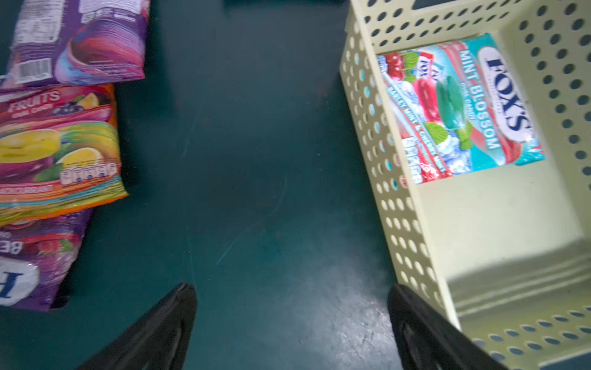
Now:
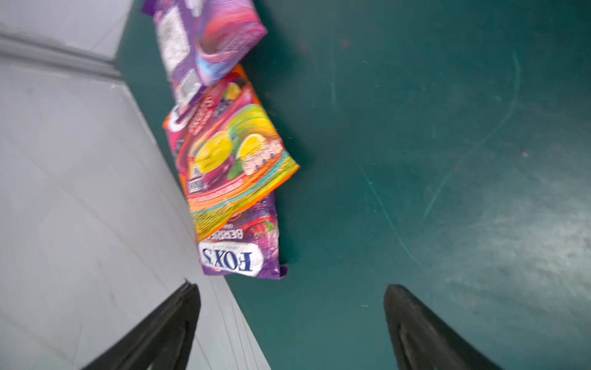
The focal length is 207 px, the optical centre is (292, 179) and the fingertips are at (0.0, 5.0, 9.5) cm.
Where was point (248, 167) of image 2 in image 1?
[67, 176]
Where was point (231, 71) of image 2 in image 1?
[96, 85]
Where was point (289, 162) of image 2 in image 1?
[117, 187]
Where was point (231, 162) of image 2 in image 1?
[47, 164]
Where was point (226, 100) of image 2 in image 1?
[77, 105]
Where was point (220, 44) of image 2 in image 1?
[93, 59]
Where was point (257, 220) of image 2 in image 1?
[52, 236]
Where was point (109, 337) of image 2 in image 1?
out of view
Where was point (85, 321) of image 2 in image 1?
out of view
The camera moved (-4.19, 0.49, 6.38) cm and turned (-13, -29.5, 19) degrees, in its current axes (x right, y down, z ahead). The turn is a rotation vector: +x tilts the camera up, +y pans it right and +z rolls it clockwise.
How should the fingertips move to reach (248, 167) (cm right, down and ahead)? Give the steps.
Same point in image 1: (67, 176)
Lens distortion: small
With the camera's turn undone = (67, 176) rotated by (13, 29.5, -19) degrees = (225, 174)
Shift in x = 225 − 248 = -23 px
Pixels from centre = 225 − 292 = -67 px
Depth = (focal length × move right − pixels from centre × move ahead) ÷ shift = (207 × (-4.19) − (-67) × 6.38) ÷ (-23) = (-867.33 − (-427.46)) ÷ (-23) = -439.87 ÷ (-23) = 19.1 cm
Right of the camera = (x − centre x) × depth ÷ focal length = (248 − 292) × 19.1 ÷ 207 = -4.1 cm
Down from the camera = (y − centre y) × depth ÷ focal length = (167 − 179) × 19.1 ÷ 207 = -1.1 cm
From the fingertips = (right, down, depth) − fingertips = (-4.1, -1.1, 19.1) − (0.0, 5.0, 9.5) = (-4.1, -6.1, 9.6) cm
Between the fingers? no
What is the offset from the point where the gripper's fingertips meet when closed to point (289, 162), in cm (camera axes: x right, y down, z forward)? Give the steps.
Same point in image 1: (117, 187)
Lens distortion: small
With the camera's turn undone = (117, 187) rotated by (13, 29.5, -19) degrees = (254, 172)
Shift in x = 254 − 289 = -35 px
Pixels from centre = 254 − 292 = -38 px
Depth = (focal length × move right − pixels from centre × move ahead) ÷ shift = (207 × (-4.19) − (-38) × 6.38) ÷ (-35) = (-867.33 − (-242.44)) ÷ (-35) = -624.89 ÷ (-35) = 17.9 cm
Right of the camera ≈ -0.3 cm
Down from the camera ≈ -1.3 cm
From the fingertips = (right, down, depth) − fingertips = (-0.3, -1.3, 17.9) − (0.0, 5.0, 9.5) = (-0.3, -6.3, 8.4) cm
Between the fingers? no
